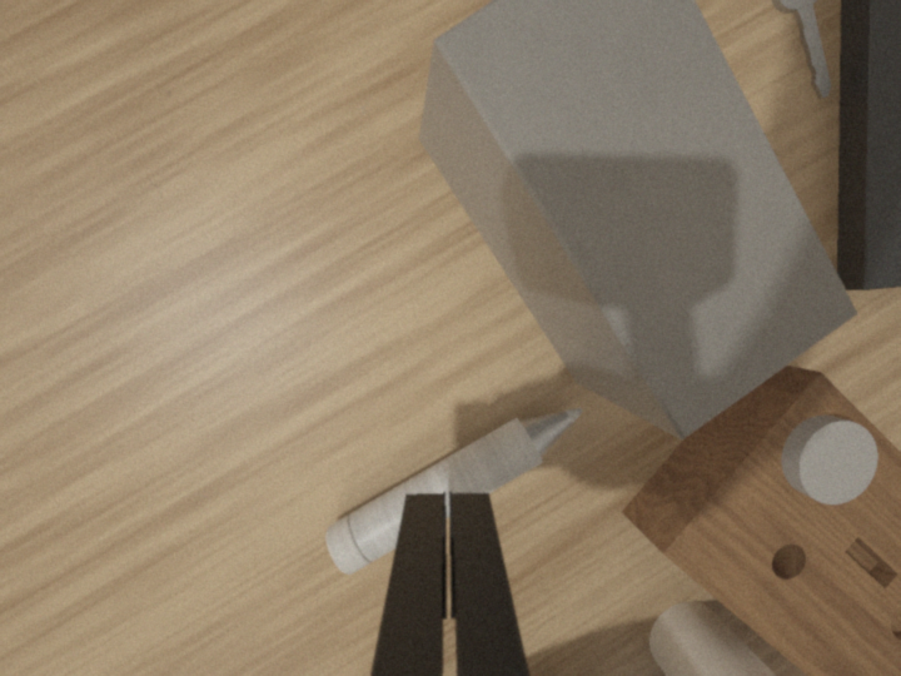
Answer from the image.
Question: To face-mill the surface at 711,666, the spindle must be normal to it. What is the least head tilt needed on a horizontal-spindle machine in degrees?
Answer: 0

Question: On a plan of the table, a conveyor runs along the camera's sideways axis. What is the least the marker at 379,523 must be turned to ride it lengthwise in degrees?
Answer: 29

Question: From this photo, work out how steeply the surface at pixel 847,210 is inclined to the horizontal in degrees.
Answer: 90

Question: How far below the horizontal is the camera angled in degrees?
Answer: 81

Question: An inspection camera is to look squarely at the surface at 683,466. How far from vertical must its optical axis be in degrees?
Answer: 90

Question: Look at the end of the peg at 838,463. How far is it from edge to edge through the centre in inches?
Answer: 1.1

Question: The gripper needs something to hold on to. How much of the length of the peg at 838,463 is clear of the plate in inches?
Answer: 0.3

